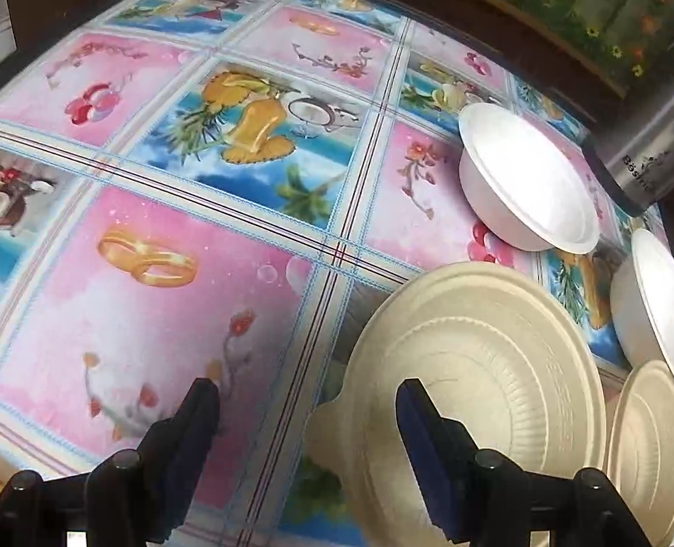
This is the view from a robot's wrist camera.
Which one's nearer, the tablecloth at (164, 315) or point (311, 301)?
The tablecloth at (164, 315), by the look of it.

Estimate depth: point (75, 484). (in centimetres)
It's 6.1 centimetres away.

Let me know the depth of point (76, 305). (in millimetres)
Somewhere near 141 millimetres.

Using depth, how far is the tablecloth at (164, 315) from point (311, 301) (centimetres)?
Straight line: 6.9 centimetres.

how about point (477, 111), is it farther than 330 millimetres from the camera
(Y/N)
N

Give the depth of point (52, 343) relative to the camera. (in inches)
5.1 inches from the camera.

